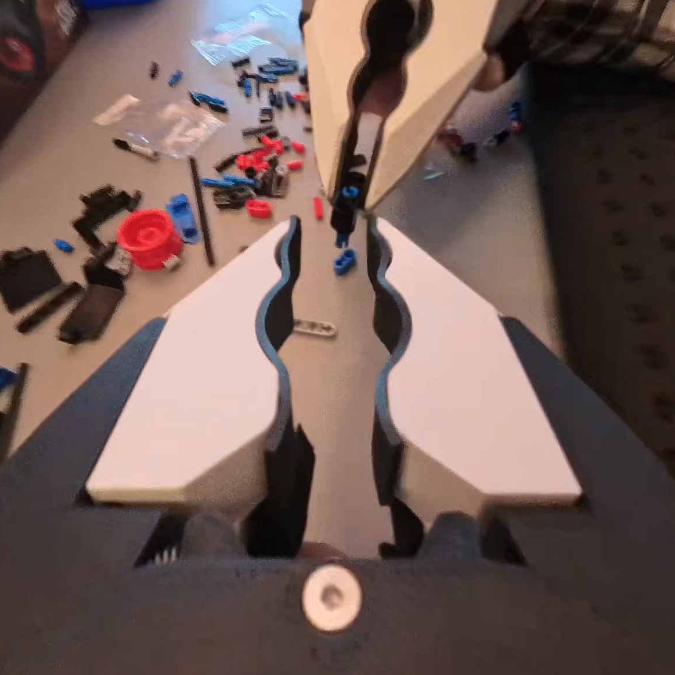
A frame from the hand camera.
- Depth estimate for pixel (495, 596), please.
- Its depth is about 5.4 cm.
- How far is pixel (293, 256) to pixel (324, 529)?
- Close to 13.1 cm.
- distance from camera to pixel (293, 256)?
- 12.3 cm.
